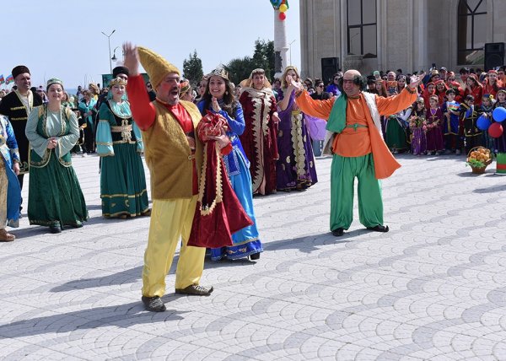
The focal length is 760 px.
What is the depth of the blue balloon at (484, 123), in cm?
1420.3
